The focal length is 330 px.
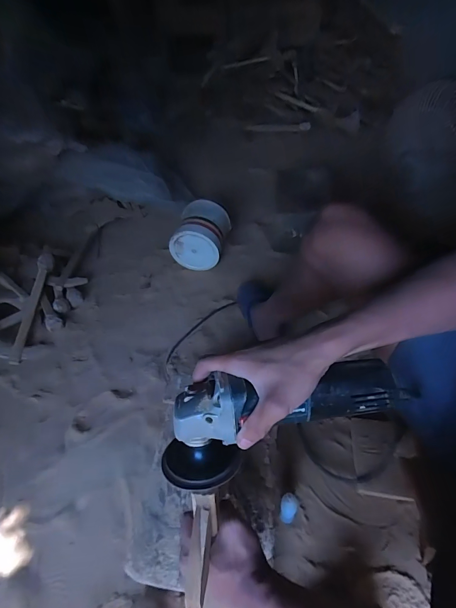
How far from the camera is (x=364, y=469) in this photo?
64.6cm

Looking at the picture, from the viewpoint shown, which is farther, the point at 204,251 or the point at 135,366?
the point at 204,251

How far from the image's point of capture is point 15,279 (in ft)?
3.485

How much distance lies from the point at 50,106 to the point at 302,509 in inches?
60.85

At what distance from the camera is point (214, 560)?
0.350 meters

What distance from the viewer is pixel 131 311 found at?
41.95 inches

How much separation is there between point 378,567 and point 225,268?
88.8 cm

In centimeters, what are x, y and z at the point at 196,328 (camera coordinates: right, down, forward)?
(-9.8, 7.5, 100.9)

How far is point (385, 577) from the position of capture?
546mm

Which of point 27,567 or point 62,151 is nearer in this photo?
point 27,567

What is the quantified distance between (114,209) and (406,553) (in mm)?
1415

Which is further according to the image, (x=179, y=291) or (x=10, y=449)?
(x=179, y=291)

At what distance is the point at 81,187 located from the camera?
1246 mm

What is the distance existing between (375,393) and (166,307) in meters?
0.821

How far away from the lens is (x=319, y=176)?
120.7 centimetres

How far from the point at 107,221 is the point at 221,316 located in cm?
75.0

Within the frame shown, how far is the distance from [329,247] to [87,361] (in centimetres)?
75.7

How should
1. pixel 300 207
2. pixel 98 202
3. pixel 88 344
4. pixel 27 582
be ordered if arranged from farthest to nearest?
1. pixel 98 202
2. pixel 300 207
3. pixel 88 344
4. pixel 27 582

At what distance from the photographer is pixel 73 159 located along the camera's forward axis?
1.193 meters

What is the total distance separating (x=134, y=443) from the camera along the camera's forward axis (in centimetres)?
75.9

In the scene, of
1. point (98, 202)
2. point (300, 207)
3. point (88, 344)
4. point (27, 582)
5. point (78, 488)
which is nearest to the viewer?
point (27, 582)

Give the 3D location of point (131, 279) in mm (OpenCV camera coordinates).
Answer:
(-352, -89, 1190)

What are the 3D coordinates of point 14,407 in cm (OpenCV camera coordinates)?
(-56.6, 27.4, 86.3)
